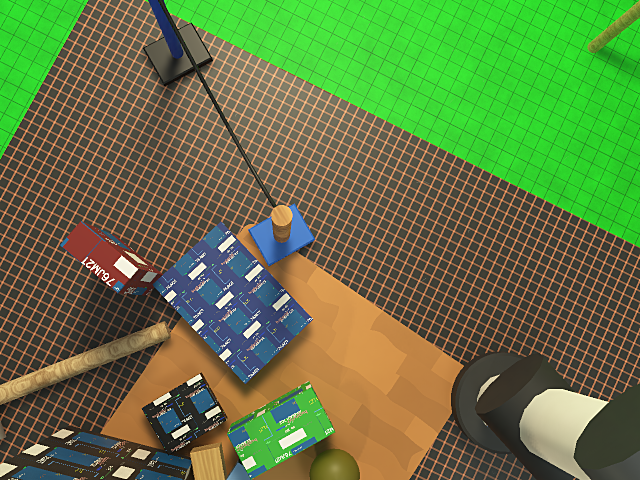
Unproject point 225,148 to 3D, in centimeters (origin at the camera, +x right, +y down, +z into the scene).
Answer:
(-13.4, -13.0, 103.6)

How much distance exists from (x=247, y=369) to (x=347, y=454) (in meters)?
0.17

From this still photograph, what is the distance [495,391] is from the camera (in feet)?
2.84

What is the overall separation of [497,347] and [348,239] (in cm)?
25.9

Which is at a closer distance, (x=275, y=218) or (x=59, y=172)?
(x=275, y=218)

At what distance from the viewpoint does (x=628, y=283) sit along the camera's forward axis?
3.443 ft

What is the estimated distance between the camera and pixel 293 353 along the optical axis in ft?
3.33

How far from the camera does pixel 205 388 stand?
97.6 cm

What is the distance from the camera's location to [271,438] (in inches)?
36.20

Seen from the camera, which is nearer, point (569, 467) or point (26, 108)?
point (569, 467)

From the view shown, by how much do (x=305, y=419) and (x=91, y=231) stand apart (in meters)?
0.35

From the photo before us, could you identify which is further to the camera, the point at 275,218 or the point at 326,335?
the point at 326,335

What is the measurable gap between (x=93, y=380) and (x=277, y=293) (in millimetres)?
278

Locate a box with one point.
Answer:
(184, 413)

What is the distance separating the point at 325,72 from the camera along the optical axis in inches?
67.30

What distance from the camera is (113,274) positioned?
831mm

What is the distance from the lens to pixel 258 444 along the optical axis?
918mm

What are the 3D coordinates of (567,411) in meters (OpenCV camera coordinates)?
(0.240, 0.166, 0.709)
